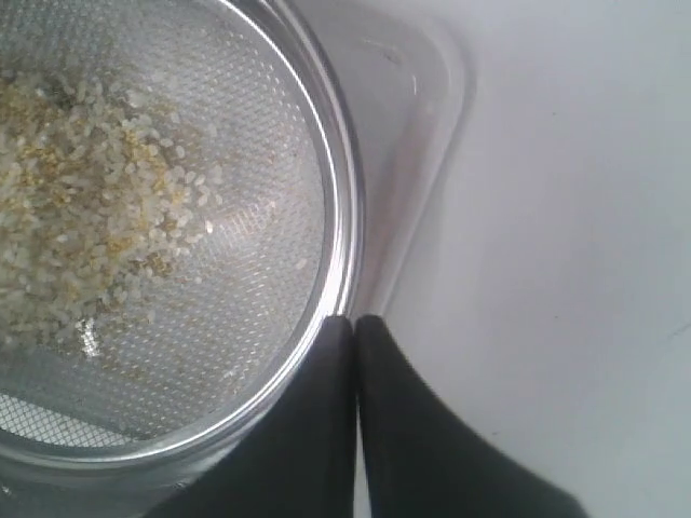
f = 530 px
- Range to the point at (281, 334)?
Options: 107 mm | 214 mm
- 214 mm
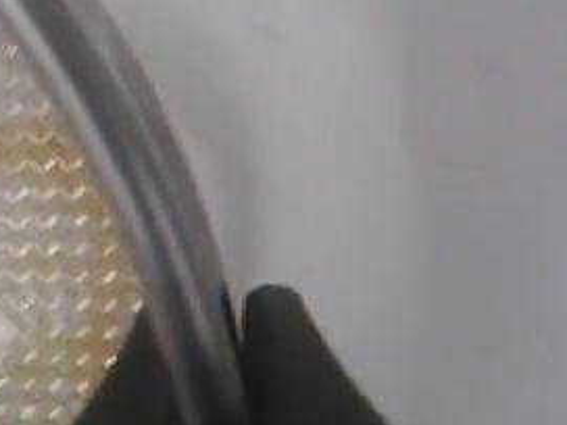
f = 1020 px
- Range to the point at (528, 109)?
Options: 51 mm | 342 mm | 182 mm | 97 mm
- 182 mm
